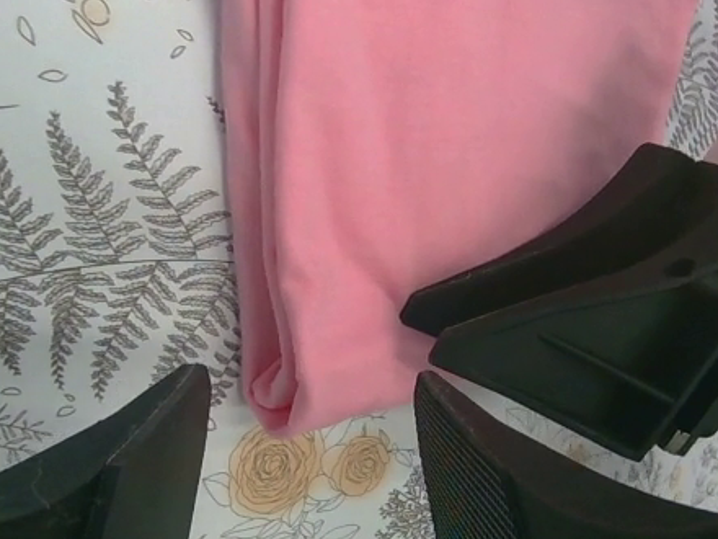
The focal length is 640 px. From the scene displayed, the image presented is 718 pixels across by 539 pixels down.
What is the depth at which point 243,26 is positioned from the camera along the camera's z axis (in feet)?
0.599

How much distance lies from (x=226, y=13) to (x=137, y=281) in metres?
0.082

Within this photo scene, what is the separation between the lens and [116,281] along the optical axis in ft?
0.608

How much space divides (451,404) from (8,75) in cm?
13.8

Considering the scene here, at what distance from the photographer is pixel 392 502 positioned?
0.269 m

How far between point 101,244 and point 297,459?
109 millimetres

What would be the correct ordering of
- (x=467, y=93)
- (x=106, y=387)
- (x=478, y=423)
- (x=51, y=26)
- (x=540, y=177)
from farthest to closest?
(x=540, y=177) > (x=467, y=93) > (x=106, y=387) > (x=51, y=26) > (x=478, y=423)

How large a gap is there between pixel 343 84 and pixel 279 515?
0.509ft

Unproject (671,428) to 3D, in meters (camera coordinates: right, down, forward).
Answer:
(0.106, 0.054, 0.222)

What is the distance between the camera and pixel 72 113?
172mm

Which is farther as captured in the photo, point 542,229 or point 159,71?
point 542,229

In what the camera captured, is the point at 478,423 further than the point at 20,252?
No

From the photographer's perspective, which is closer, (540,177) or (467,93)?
(467,93)

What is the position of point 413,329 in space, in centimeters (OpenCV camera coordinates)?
(1.9, 2.1, 23.0)

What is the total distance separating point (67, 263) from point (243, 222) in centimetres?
5.4

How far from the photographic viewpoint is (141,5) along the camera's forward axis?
17.9 cm

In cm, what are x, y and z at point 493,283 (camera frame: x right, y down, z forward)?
(4.8, 0.5, 23.6)

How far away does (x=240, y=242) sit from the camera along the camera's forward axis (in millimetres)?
203

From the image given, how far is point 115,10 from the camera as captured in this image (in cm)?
17.4

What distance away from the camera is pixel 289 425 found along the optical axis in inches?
7.77

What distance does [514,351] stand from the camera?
0.211m

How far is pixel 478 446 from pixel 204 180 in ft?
0.436

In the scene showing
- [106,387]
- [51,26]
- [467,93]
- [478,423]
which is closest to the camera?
[478,423]
